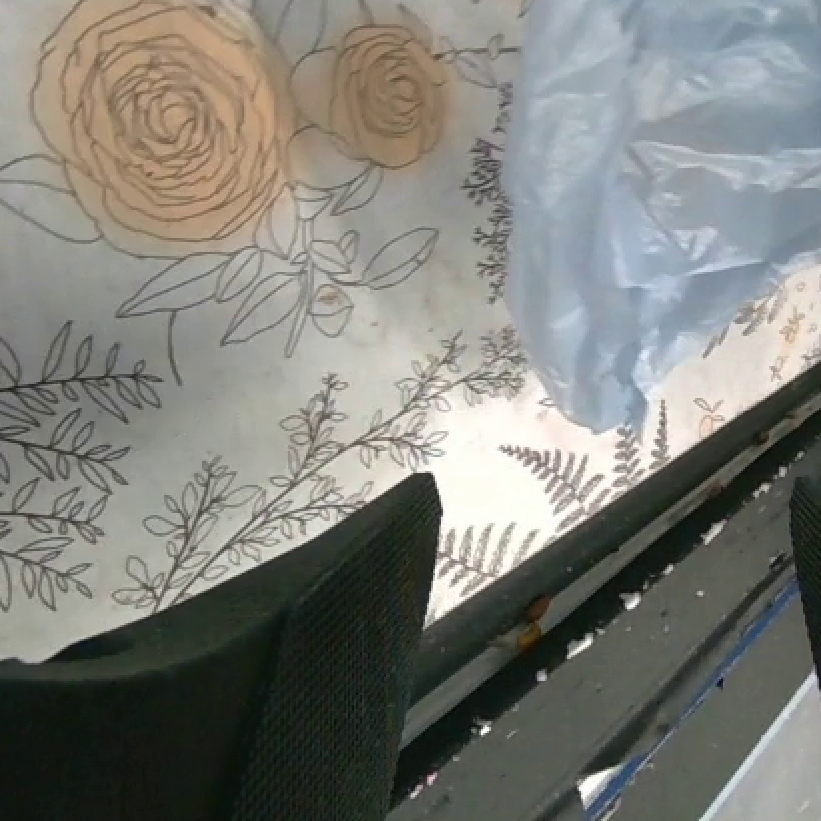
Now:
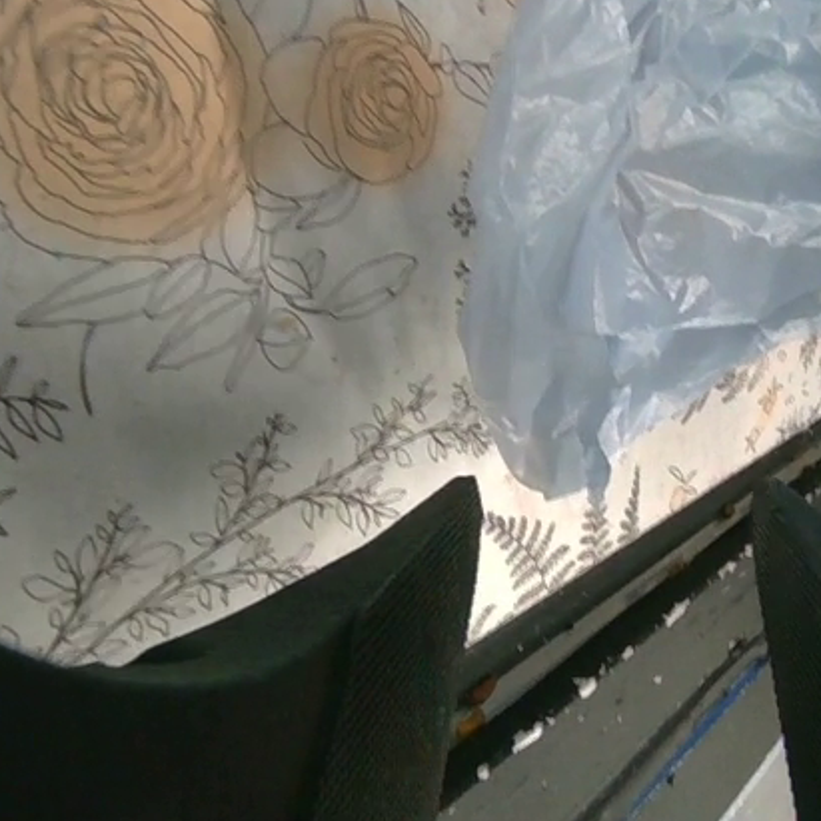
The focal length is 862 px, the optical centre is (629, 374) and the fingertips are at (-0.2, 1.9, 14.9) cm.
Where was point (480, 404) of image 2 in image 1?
[520, 355]
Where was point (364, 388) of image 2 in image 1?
[403, 346]
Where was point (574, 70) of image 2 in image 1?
[579, 70]
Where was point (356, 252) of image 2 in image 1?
[385, 229]
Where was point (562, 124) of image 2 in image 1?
[573, 115]
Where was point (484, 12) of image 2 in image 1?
[477, 2]
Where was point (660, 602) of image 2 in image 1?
[698, 523]
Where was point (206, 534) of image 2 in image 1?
[282, 477]
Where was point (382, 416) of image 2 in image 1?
[421, 369]
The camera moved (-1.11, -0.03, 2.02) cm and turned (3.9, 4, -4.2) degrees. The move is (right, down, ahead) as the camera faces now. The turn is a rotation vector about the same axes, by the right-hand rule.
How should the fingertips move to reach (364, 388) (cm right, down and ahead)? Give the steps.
Same point in image 1: (403, 346)
Lens distortion: small
With the camera's turn undone = (403, 346) rotated by (-3.9, -4, 4.2) degrees = (338, 386)
Shift in x = 338 - 364 = -26 px
Pixels from centre = 338 - 629 = -291 px
Depth = (focal length * move right - pixels from centre * move ahead) / shift = (862 * (-1.11) - (-291) * 2.02) / (-26) = (-956.82 - (-587.82)) / (-26) = -369 / (-26) = 14.2 cm
Right of the camera = (x - centre x) * depth / focal length = (364 - 629) * 14.2 / 862 = -4.4 cm
Down from the camera = (y - centre y) * depth / focal length = (388 - 374) * 14.2 / 862 = 0.2 cm
From the fingertips = (right, down, depth) - fingertips = (-4.4, 0.2, 14.2) - (-0.2, 1.9, 14.9) = (-4.2, -1.7, -0.7) cm
Between the fingers? maybe
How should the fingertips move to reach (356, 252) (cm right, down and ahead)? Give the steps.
Same point in image 1: (385, 229)
Lens distortion: small
With the camera's turn undone = (385, 229) rotated by (-3.9, -4, 4.2) degrees = (331, 266)
Shift in x = 331 - 356 = -25 px
Pixels from centre = 331 - 629 = -298 px
Depth = (focal length * move right - pixels from centre * move ahead) / shift = (862 * (-1.11) - (-298) * 2.02) / (-25) = (-956.82 - (-601.96)) / (-25) = -354.86 / (-25) = 14.2 cm
Right of the camera = (x - centre x) * depth / focal length = (356 - 629) * 14.2 / 862 = -4.5 cm
Down from the camera = (y - centre y) * depth / focal length = (252 - 374) * 14.2 / 862 = -2.0 cm
From the fingertips = (right, down, depth) - fingertips = (-4.5, -2.0, 14.2) - (-0.2, 1.9, 14.9) = (-4.3, -3.9, -0.7) cm
Between the fingers? no
